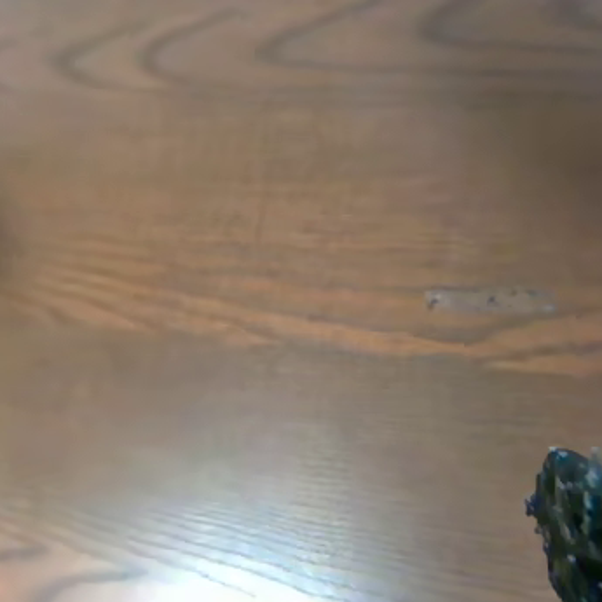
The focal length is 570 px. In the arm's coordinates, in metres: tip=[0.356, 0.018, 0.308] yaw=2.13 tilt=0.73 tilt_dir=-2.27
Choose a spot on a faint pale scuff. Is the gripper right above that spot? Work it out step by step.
Faint pale scuff: at (489, 301)
Going straight down, the gripper lands at: (362, 476)
Gap right in the image ≈ 0.093 m
Gap up in the image ≈ 0.117 m
Image right, in the arm's axes = (cos(yaw), sin(yaw)) = (cos(2.13), sin(2.13)) = (-0.531, 0.848)
Image up, in the arm's axes = (-sin(yaw), cos(yaw)) = (-0.848, -0.531)
Move = gap right × image right + gap up × image up = 0.093 × (-0.531, 0.848) + 0.117 × (-0.848, -0.531) = (-0.149, 0.017) m
Goal = tip + move = (0.356, 0.018) + (-0.149, 0.017) = (0.207, 0.035) m
Distance to move = √((-0.149)² + 0.017²) = 0.150 m
Lined up (within 0.02 m)? 0.150 ≥ 0.02, so no
